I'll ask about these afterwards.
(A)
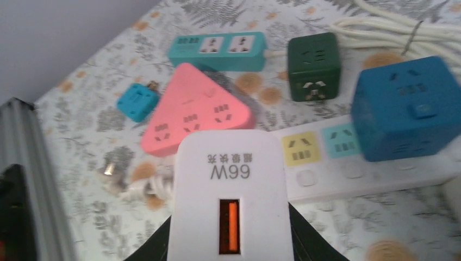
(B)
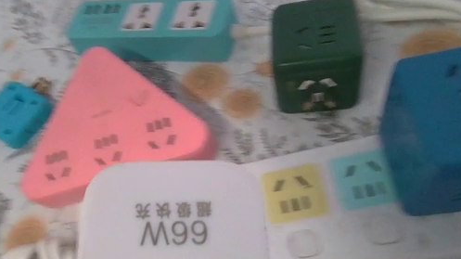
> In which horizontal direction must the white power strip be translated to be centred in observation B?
left
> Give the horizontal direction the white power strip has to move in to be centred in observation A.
left
